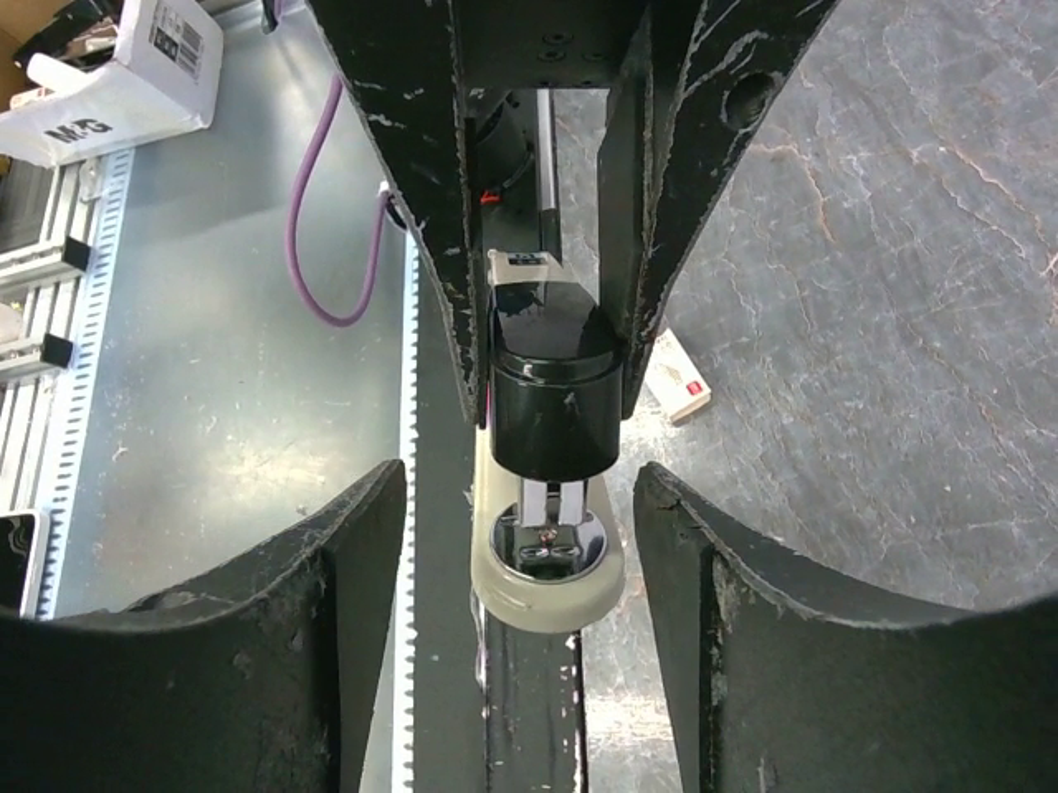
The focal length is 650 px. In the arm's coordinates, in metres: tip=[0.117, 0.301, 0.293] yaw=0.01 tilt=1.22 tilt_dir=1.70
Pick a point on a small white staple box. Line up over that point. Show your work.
Small white staple box: pixel (678, 387)
Going straight down, the gripper lands at: (517, 475)
Offset right in the picture ≈ 0.020 m
Offset up in the picture ≈ 0.105 m
Picture right, in the arm's axes = (cos(yaw), sin(yaw)) = (cos(0.01), sin(0.01)) = (1.000, 0.010)
Picture up, in the arm's axes = (-sin(yaw), cos(yaw)) = (-0.010, 1.000)
Move = offset right * picture right + offset up * picture up = 0.020 * (1.000, 0.010) + 0.105 * (-0.010, 1.000) = (0.019, 0.105) m
Goal = tip + move = (0.117, 0.301) + (0.019, 0.105) = (0.136, 0.406) m
Length of the move = sqrt(0.019^2 + 0.105^2) = 0.107 m
Lined up before the move (within 0.02 m)? 0.107 >= 0.02, so no
